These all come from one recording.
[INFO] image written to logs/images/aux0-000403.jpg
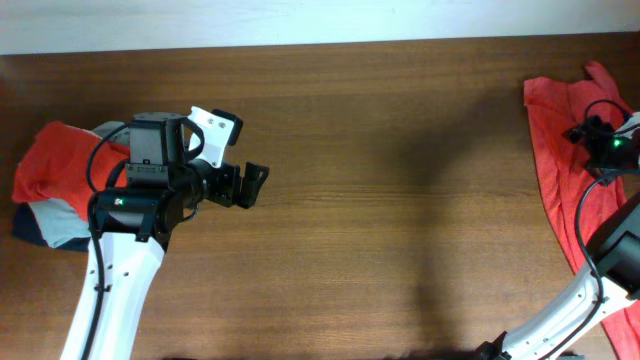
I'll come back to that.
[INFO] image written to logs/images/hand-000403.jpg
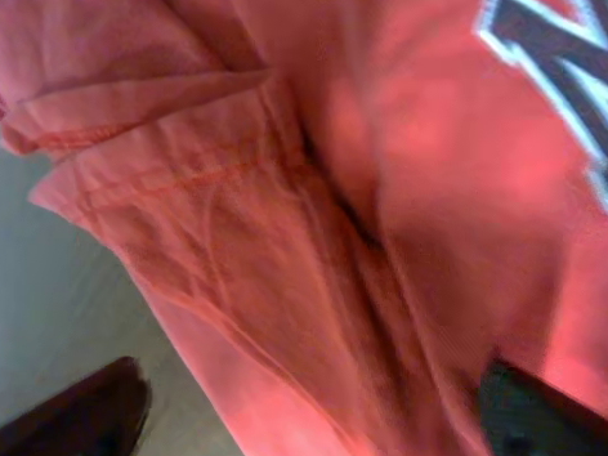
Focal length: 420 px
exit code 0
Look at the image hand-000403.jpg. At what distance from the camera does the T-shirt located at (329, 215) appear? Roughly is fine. 12 cm.
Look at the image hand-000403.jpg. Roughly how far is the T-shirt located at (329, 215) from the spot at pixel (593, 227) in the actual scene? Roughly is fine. 6 cm.
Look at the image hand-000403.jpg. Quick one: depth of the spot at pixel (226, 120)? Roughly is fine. 12 cm.
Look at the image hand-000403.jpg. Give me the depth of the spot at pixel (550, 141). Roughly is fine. 9 cm.
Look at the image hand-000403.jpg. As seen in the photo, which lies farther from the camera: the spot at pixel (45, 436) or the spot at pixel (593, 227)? The spot at pixel (593, 227).
